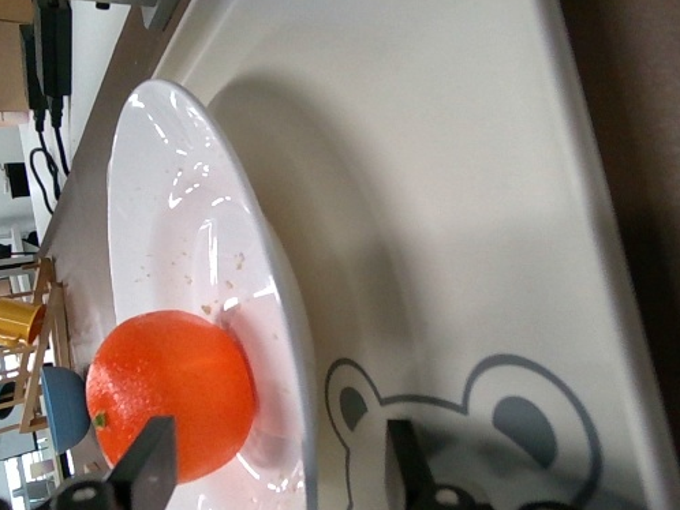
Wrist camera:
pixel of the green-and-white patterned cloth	not in view
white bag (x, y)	no white bag visible
